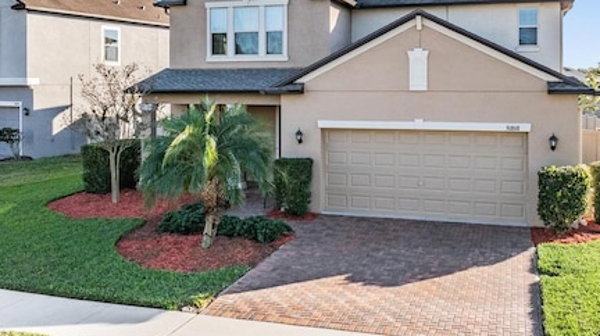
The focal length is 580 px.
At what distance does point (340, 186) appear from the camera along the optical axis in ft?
48.8

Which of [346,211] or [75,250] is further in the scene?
[346,211]

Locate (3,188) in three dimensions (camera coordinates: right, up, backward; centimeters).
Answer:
(-889, -59, -1769)

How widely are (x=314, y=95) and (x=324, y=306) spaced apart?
24.0 ft

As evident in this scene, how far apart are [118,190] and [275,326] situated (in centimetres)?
955

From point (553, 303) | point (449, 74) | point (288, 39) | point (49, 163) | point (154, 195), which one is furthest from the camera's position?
point (49, 163)

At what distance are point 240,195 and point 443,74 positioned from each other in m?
5.66

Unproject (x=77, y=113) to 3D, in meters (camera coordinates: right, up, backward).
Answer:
(-10.09, 2.50, -26.48)

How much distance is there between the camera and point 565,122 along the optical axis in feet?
41.9

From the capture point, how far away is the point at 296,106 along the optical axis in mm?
14947

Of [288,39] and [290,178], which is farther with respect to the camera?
[288,39]

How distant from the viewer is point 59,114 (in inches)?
1009

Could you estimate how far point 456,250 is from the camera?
11.5m

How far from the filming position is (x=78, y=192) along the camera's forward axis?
16843mm

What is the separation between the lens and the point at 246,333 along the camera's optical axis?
765 cm

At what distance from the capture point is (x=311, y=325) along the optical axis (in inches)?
310

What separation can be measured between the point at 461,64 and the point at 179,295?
8279 millimetres

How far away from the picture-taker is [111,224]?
13254 millimetres

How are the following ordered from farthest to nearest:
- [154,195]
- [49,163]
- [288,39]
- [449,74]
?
[49,163]
[288,39]
[449,74]
[154,195]

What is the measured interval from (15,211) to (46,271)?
198 inches

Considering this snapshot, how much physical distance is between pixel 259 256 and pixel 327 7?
8831 millimetres

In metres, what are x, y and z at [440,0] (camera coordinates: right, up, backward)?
(4.51, 5.35, -18.31)

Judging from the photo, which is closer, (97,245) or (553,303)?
(553,303)
